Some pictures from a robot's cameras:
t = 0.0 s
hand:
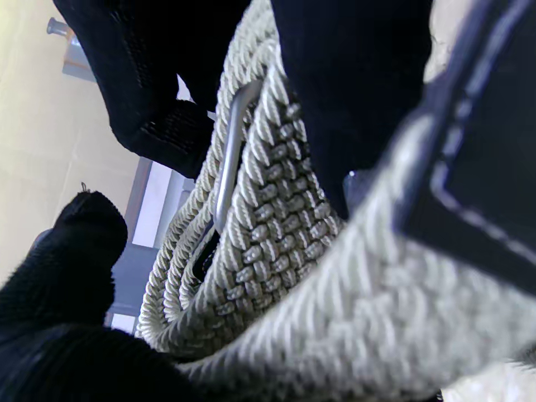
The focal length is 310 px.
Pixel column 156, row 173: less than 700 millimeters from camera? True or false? true
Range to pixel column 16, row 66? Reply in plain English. From the look of it, pixel column 16, row 66 is 349 millimeters from the camera.
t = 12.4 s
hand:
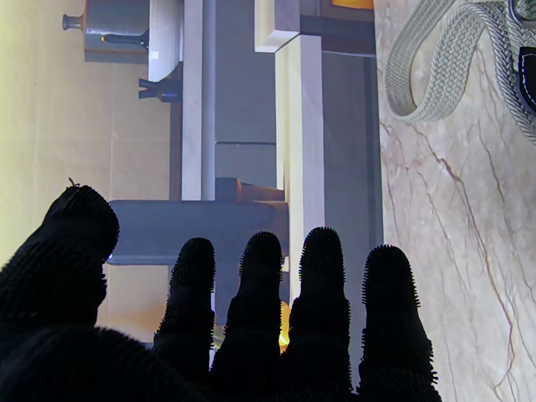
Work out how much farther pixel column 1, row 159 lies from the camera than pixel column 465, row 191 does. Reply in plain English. Relative to pixel column 465, row 191, pixel column 1, row 159 is further back by 88 millimeters.
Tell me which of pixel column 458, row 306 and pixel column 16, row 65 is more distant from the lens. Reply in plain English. Seen from the camera, of pixel column 458, row 306 and pixel column 16, row 65 the further one is pixel column 16, row 65.
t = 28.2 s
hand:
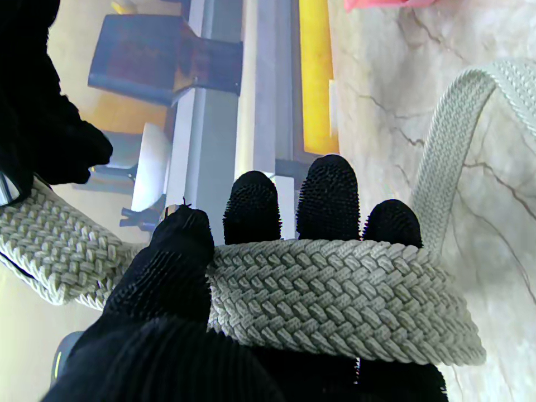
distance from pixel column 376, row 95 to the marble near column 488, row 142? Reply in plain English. Measured point to point, pixel column 376, row 95 and the marble near column 488, row 142 are 207 millimeters apart.
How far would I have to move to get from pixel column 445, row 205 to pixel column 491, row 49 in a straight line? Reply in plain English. The 3D distance between pixel column 445, row 205 and pixel column 491, row 49 comes to 113 millimeters.
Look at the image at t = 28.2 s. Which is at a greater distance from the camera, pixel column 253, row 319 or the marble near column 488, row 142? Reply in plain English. Of pixel column 253, row 319 and the marble near column 488, row 142, the more distant from the viewpoint is the marble near column 488, row 142.
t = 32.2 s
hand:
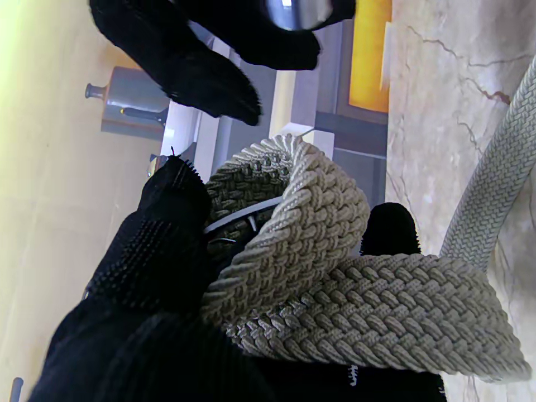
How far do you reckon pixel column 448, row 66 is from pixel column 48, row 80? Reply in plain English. The distance separating pixel column 448, row 66 and pixel column 48, row 80 is roughly 506 millimeters.
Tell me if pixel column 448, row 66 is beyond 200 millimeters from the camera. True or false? true
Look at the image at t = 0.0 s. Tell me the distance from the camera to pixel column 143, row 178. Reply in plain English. Seen from the camera, pixel column 143, row 178 lies at a depth of 377 millimeters.
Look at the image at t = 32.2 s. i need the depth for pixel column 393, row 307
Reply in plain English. The camera is separated from pixel column 393, row 307 by 86 millimeters.
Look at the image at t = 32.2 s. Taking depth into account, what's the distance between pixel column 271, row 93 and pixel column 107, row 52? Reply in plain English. The Euclidean distance from pixel column 271, row 93 to pixel column 107, row 52 measures 246 millimeters.
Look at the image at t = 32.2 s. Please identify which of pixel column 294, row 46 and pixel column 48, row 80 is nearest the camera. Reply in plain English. Of pixel column 48, row 80 and pixel column 294, row 46, the one nearer the lens is pixel column 294, row 46.
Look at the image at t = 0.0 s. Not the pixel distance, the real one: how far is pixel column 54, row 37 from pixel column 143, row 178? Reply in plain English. The actual distance between pixel column 54, row 37 and pixel column 143, row 178 is close to 209 millimeters.
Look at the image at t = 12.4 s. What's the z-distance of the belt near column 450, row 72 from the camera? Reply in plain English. The camera sees the belt near column 450, row 72 at a depth of 276 millimeters.
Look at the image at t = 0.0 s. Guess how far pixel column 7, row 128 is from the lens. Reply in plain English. The distance from the camera to pixel column 7, row 128 is 338 millimeters.
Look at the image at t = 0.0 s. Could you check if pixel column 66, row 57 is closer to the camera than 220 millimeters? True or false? false
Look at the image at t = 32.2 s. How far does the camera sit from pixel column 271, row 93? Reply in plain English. Pixel column 271, row 93 lies at roughly 462 millimeters from the camera.
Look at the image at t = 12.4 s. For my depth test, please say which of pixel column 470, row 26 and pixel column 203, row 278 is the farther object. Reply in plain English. Comparing pixel column 470, row 26 with pixel column 203, row 278, the object at greater depth is pixel column 470, row 26.
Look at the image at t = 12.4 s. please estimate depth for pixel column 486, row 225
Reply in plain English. The camera is separated from pixel column 486, row 225 by 255 millimeters.
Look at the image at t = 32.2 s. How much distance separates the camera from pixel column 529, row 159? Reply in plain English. The depth of pixel column 529, row 159 is 223 millimeters.
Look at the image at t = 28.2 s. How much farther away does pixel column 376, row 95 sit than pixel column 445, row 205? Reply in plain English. From the viewpoint, pixel column 376, row 95 is farther than pixel column 445, row 205 by approximately 151 millimeters.
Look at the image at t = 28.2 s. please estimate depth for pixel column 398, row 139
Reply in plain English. Relative to the camera, pixel column 398, row 139 sits at a depth of 351 millimeters.
